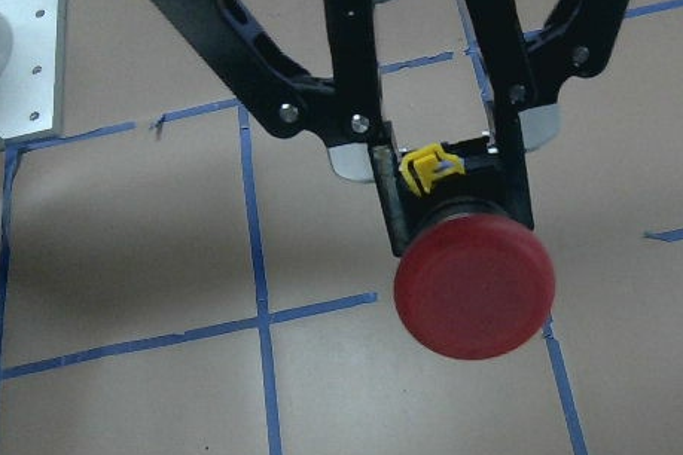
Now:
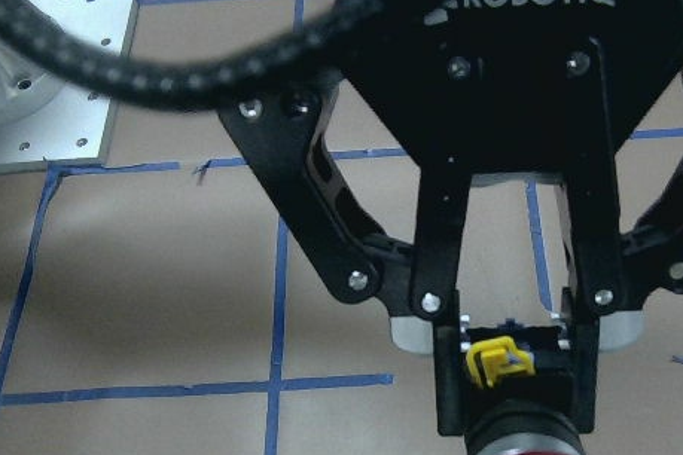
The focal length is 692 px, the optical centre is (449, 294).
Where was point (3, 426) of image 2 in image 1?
[8, 398]
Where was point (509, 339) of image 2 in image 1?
[438, 146]
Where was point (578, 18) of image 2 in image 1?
moved
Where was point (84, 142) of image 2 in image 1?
[36, 115]
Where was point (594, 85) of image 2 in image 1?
moved
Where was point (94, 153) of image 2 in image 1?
[48, 125]
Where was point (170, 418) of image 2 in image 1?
[167, 366]
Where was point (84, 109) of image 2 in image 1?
[30, 83]
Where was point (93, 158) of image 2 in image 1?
[48, 130]
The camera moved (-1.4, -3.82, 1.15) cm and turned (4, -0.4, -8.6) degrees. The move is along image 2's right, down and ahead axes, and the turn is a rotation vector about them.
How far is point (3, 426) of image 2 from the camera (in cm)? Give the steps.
Match in image 1: (8, 398)
Lens distortion: small
With the camera's turn undone = (8, 398) rotated by (-4, 0.4, 8.6) degrees = (-4, 380)
Shift in y = 380 - 426 = -46 px
Pixels from centre = 380 - 294 = 86 px
Depth = (focal length * move down - pixels from centre * move ahead) / shift = (692 * (-3.82) - 86 * 1.15) / (-46) = (-2643.44 - 98.9) / (-46) = -2742.34 / (-46) = 59.6 cm
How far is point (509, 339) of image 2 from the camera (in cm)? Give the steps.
Match in image 1: (438, 146)
Lens distortion: small
With the camera's turn undone = (438, 146) rotated by (-4, 0.4, 8.6) degrees = (461, 196)
Shift in y = 196 - 339 = -143 px
Pixels from centre = 196 - 294 = -98 px
Depth = (focal length * move down - pixels from centre * move ahead) / shift = (692 * (-3.82) - (-98) * 1.15) / (-143) = (-2643.44 - (-112.7)) / (-143) = -2530.74 / (-143) = 17.7 cm
